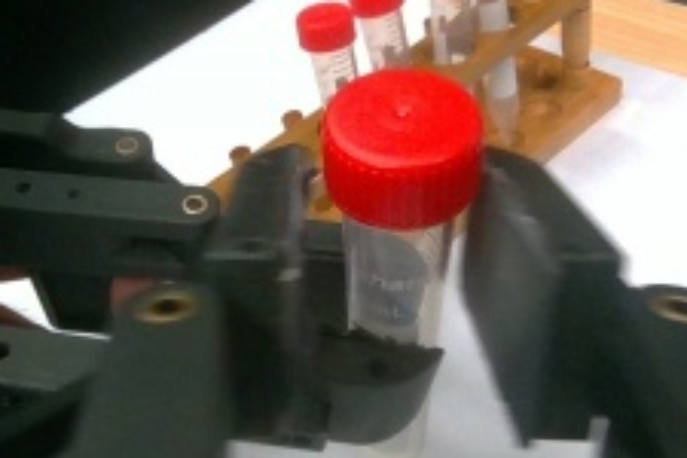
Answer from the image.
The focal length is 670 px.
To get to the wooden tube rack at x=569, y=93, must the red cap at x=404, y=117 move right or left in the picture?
Right.
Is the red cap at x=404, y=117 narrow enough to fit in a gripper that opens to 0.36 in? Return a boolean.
False
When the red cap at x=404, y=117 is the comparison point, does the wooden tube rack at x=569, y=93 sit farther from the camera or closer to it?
Farther.
